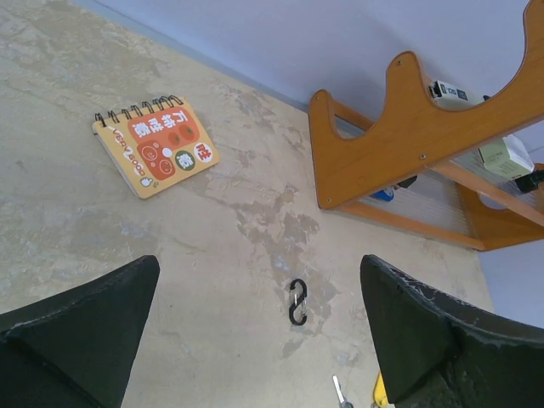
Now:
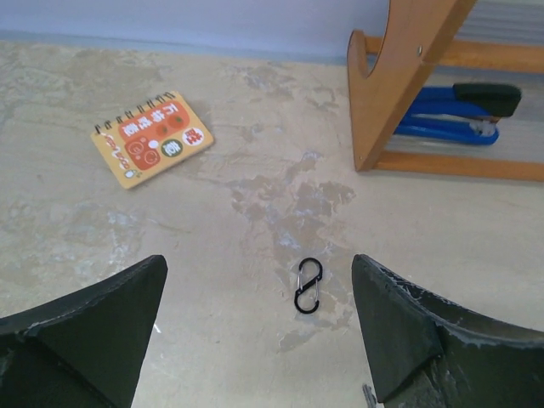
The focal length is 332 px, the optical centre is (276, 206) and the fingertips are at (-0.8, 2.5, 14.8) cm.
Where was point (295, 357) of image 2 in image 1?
[292, 361]
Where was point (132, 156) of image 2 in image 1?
[146, 162]
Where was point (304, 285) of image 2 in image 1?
[297, 301]
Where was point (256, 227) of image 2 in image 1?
[257, 249]
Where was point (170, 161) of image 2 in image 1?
[184, 175]
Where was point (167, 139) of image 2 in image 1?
[180, 150]
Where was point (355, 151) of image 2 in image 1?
[319, 192]
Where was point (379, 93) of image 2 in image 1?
[364, 162]
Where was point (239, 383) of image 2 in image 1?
[257, 390]
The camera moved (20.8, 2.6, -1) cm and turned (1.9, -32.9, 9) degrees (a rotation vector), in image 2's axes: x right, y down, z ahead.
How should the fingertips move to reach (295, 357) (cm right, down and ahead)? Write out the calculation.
In image 1: (292, 361)
Lens distortion: small
Corrected for the turn = (292, 361) rotated by (-1.9, 32.9, -9) degrees = (552, 394)
Disparity in x = 552 - 295 = 257 px
Pixels from centre = 552 - 276 = 276 px
Depth = (focal length · move right - pixels from centre · move ahead) / disparity = (332 · 20.8 - 276 · (-1)) / 257 = (6905.6 - (-276)) / 257 = 7181.6 / 257 = 27.9 cm
Right of the camera = (x - centre x) · depth / focal length = (295 - 276) · 27.9 / 332 = 1.6 cm
Down from the camera = (y - centre y) · depth / focal length = (357 - 206) · 27.9 / 332 = 12.7 cm
Offset = (right, down, depth) - fingertips = (1.6, 12.7, 27.9) - (-0.8, 2.5, 14.8) = (2.4, 10.2, 13.1) cm
Between the fingers? no
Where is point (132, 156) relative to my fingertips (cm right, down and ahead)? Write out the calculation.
In image 1: (146, 162)
Lens distortion: small
Corrected for the turn = (146, 162) rotated by (-1.9, 32.9, -9) degrees = (339, 180)
Disparity in x = 339 - 132 = 207 px
Pixels from centre = 339 - 276 = 63 px
Depth = (focal length · move right - pixels from centre · move ahead) / disparity = (332 · 20.8 - 63 · (-1)) / 207 = (6905.6 - (-63)) / 207 = 6968.6 / 207 = 33.7 cm
Right of the camera ≈ -14.8 cm
Down from the camera ≈ -5.1 cm
Offset = (right, down, depth) - fingertips = (-14.8, -5.1, 33.7) - (-0.8, 2.5, 14.8) = (-14.0, -7.6, 18.9) cm
Between the fingers? no
